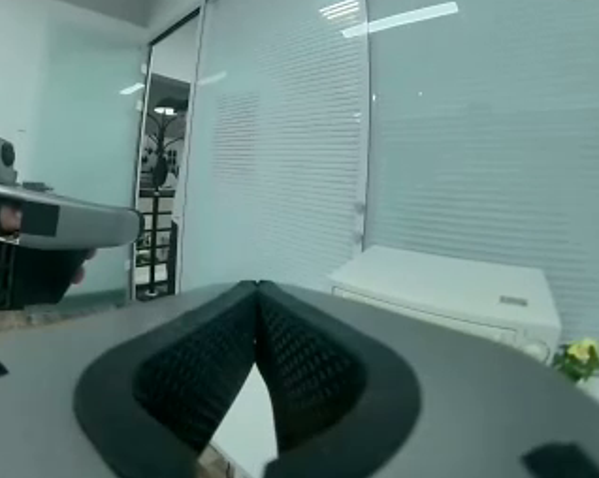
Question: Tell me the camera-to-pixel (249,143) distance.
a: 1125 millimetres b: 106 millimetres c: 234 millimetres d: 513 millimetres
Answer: a

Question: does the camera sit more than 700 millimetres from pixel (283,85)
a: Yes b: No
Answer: a

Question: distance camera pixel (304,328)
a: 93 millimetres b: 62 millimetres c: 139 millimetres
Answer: a

